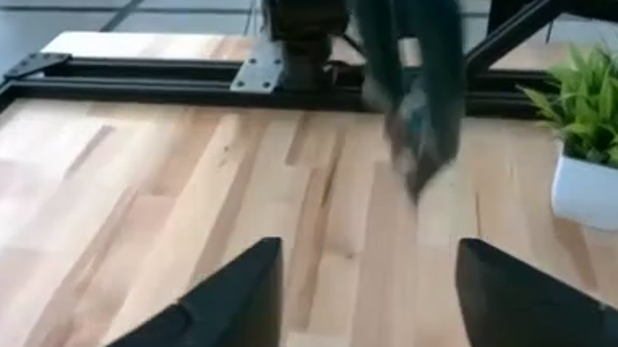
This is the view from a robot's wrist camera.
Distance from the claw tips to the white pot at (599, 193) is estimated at 36.4 centimeters.
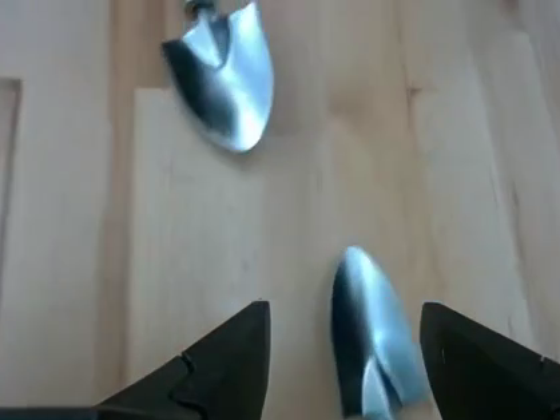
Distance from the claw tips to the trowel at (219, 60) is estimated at 13.7 centimeters.
